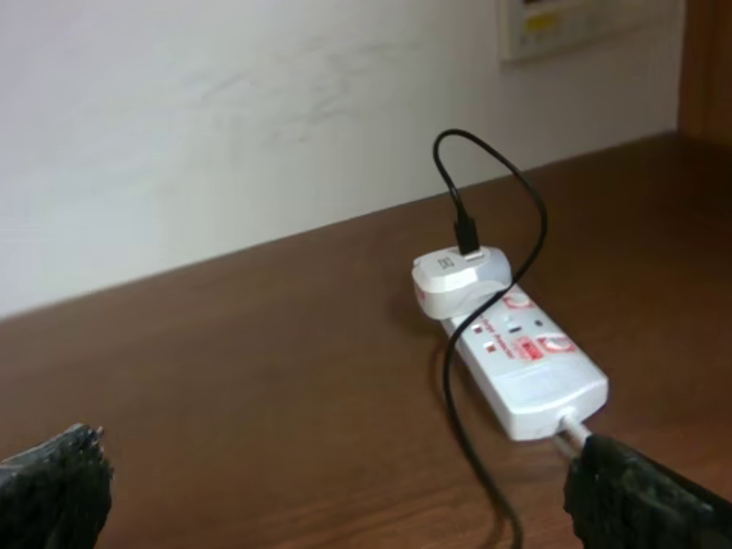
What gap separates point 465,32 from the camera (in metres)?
0.567

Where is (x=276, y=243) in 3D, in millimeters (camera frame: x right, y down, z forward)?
(-113, -40, 623)

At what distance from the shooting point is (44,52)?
1.580ft

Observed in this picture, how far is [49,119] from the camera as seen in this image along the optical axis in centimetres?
50.9

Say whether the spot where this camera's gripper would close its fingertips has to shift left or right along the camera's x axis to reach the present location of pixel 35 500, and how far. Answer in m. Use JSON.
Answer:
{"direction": "left", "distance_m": 0.045}

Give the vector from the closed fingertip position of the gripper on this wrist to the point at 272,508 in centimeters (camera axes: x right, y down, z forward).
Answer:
(-5.1, 10.4, 19.6)

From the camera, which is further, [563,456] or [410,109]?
[410,109]

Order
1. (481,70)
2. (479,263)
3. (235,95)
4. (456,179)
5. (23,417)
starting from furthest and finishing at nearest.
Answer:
1. (456,179)
2. (481,70)
3. (235,95)
4. (23,417)
5. (479,263)

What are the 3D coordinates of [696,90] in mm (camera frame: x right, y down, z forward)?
(423, -236, 648)

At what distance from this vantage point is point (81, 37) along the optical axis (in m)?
0.483

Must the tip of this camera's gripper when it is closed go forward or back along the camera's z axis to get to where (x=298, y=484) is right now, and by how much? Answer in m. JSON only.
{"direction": "forward", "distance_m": 0.208}

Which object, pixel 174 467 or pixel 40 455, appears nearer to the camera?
pixel 40 455

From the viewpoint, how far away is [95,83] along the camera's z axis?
504 millimetres

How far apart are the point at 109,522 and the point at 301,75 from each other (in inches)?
18.10

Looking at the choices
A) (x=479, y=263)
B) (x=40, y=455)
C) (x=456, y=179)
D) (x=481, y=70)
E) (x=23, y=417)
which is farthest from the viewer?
(x=456, y=179)

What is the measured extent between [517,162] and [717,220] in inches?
9.69

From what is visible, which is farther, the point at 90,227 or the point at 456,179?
the point at 456,179

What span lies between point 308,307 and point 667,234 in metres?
0.343

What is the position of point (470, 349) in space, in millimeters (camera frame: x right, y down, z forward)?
(71, 52, 343)

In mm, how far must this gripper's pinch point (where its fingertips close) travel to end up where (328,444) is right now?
244

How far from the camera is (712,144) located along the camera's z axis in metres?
0.626

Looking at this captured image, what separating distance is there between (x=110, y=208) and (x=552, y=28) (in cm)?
55.7

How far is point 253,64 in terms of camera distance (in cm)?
53.2

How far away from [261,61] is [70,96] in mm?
204

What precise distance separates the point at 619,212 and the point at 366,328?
0.983 feet

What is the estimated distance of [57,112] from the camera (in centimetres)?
50.8

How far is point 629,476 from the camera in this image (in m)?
0.080
